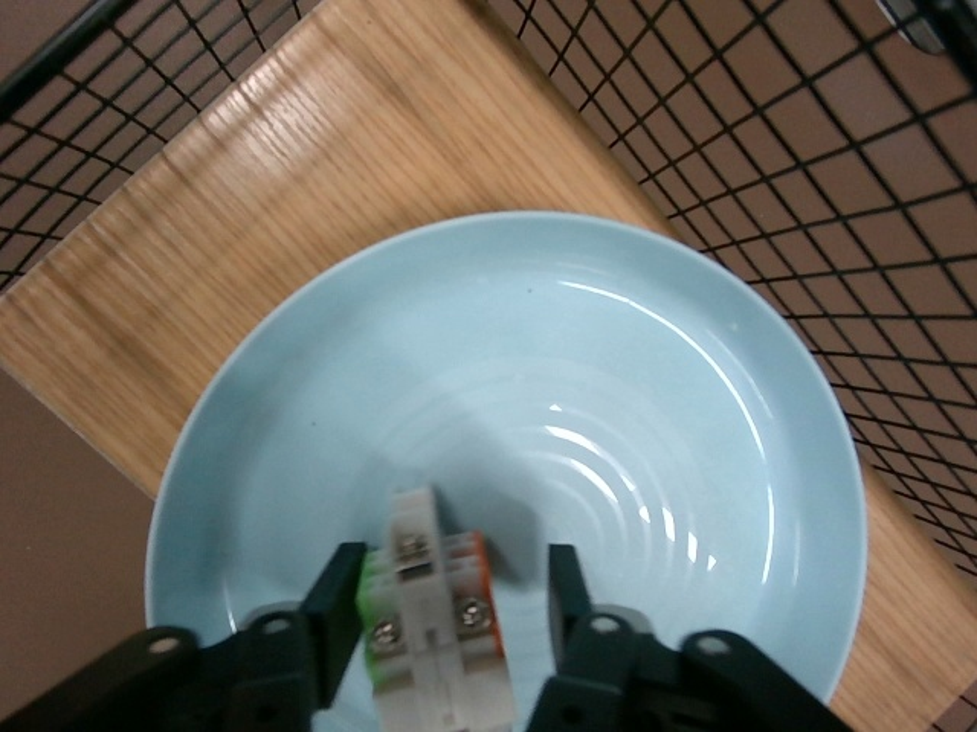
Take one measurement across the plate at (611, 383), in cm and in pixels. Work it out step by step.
Actual size ≈ 17.2 cm
Edges: (216, 378), (866, 560)
Size in the image = √((866 - 216)² + (560 - 378)²) = 675 px
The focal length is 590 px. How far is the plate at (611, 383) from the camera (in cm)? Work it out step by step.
Depth = focal length × actual size / size in the image = 590 × 17.2 / 675 = 15.0 cm
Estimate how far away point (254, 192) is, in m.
0.148
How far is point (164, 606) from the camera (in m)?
0.139
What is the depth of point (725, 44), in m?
0.105
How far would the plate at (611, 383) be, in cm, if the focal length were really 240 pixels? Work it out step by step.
Depth = focal length × actual size / size in the image = 240 × 17.2 / 675 = 6.1 cm
